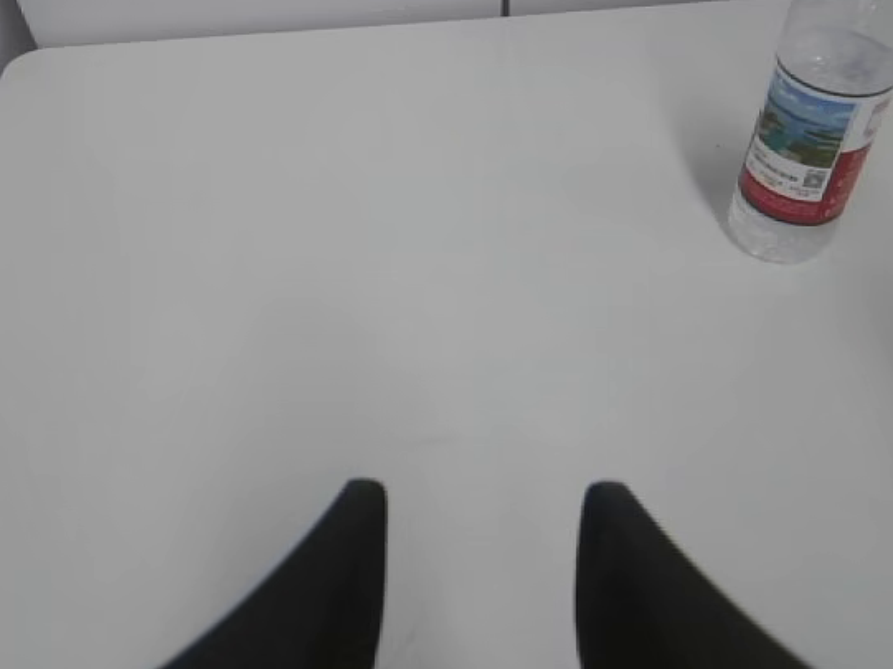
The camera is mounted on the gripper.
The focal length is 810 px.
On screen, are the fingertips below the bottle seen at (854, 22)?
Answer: yes
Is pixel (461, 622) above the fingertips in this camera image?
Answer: no
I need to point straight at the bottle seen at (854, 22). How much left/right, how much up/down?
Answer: right: 17.3 centimeters, then up: 5.9 centimeters
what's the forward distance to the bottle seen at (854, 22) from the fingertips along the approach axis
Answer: approx. 30.3 centimeters
